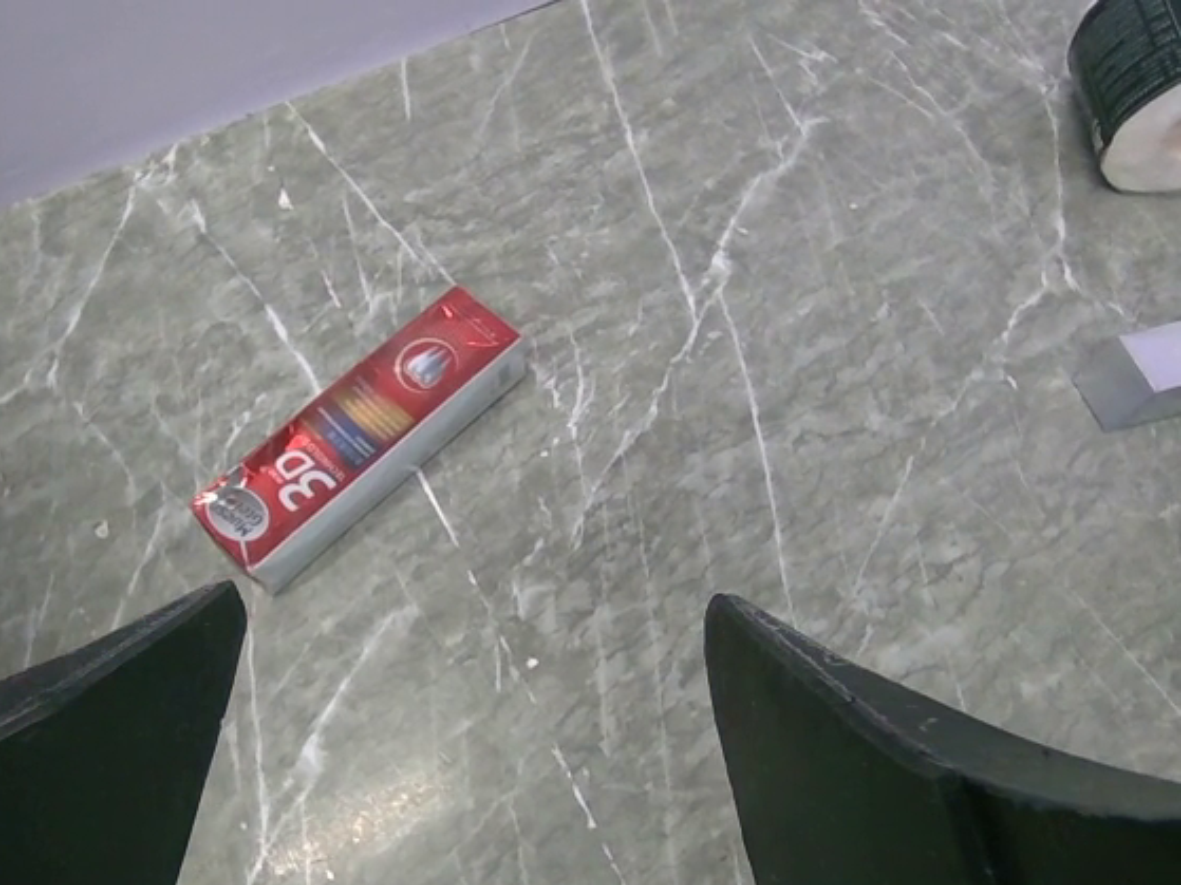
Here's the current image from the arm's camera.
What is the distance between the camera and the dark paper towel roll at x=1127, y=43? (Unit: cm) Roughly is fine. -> I'd say 49 cm.
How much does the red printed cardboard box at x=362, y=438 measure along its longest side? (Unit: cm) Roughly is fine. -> Roughly 19 cm.
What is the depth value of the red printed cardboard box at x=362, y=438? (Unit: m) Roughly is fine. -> Close to 0.45 m.
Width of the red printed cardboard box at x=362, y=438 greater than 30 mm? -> Yes.
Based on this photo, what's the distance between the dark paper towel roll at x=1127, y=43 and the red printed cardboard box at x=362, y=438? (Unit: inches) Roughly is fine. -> Roughly 20 in in a straight line.
